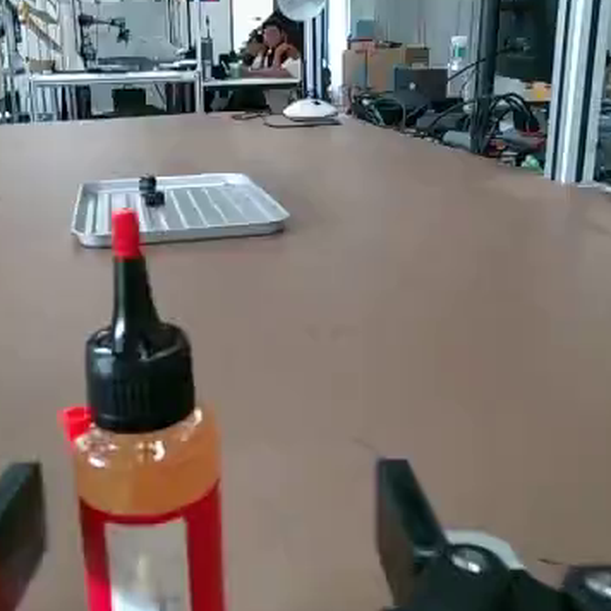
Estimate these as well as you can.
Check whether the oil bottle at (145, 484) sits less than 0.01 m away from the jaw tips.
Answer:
Nope.
